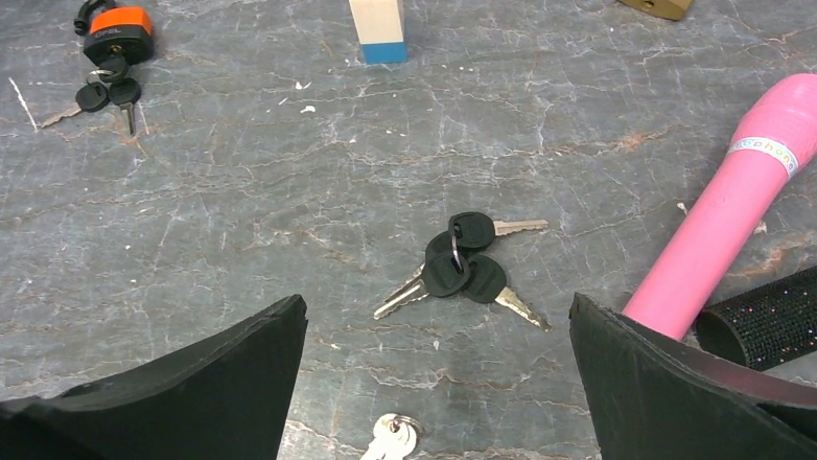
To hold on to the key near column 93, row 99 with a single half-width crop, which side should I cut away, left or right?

Right.

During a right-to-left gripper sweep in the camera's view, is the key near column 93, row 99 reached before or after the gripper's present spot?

After.

